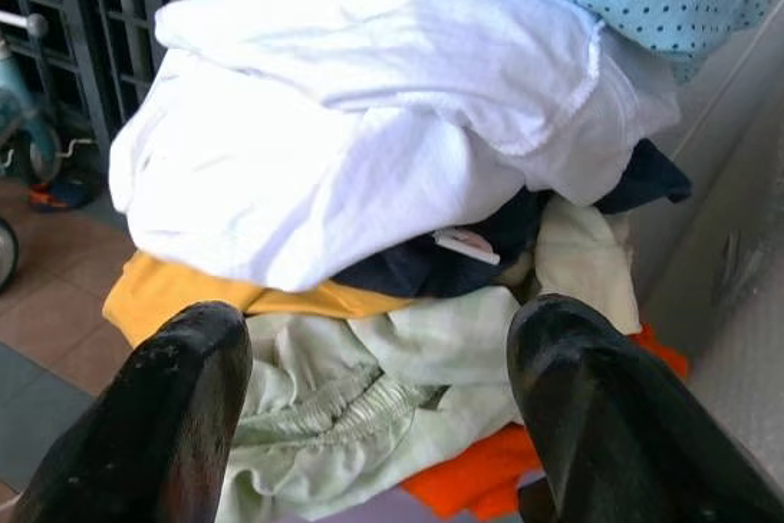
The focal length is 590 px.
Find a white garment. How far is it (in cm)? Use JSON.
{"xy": [355, 127], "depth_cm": 23.5}
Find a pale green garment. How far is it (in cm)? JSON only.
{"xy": [355, 414], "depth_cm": 29.1}
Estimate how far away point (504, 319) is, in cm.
26.6
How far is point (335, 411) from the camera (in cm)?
29.2
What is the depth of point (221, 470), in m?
0.089
